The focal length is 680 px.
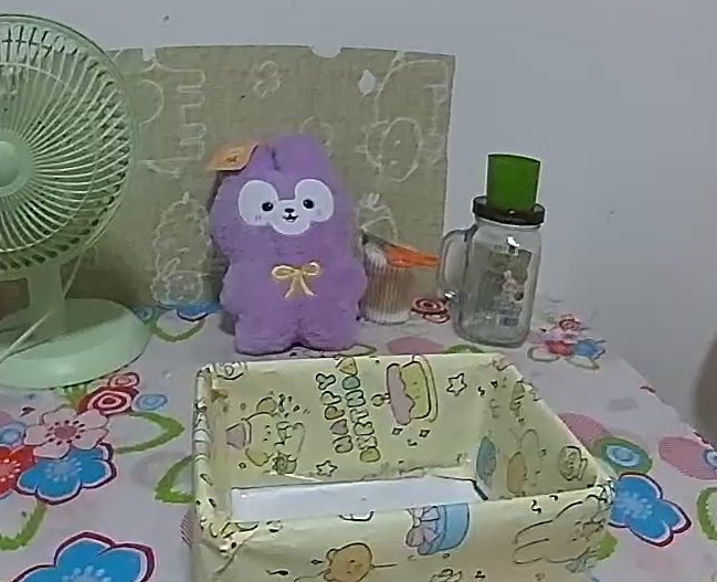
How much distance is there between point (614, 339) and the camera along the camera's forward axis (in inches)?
34.37

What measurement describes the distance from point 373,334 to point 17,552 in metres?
0.414

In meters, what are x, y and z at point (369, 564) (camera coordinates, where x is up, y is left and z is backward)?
(-0.114, -0.006, -0.269)

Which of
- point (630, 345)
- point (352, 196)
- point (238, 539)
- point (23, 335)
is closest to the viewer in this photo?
point (238, 539)

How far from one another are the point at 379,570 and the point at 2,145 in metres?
0.381

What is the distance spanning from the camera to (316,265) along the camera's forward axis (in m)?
0.629

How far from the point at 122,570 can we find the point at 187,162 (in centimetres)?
45.5

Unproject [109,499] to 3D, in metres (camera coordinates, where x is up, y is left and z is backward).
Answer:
(-0.136, 0.164, -0.412)

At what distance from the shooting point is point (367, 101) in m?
0.711

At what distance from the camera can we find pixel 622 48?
741 mm

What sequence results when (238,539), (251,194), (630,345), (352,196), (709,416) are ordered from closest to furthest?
(238,539)
(251,194)
(352,196)
(630,345)
(709,416)

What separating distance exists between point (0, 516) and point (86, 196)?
0.803 feet

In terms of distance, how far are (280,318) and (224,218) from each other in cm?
11.3

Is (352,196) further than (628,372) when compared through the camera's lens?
Yes

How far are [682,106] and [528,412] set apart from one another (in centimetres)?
59.8

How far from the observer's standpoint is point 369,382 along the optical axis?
41.2 centimetres

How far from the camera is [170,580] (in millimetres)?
348

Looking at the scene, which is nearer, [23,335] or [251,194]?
[23,335]

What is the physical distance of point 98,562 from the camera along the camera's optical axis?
0.355 m

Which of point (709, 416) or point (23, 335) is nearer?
point (23, 335)

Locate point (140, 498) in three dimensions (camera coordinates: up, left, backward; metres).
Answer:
(-0.135, 0.143, -0.415)

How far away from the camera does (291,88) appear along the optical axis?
690 mm

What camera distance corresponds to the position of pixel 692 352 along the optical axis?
2.984ft
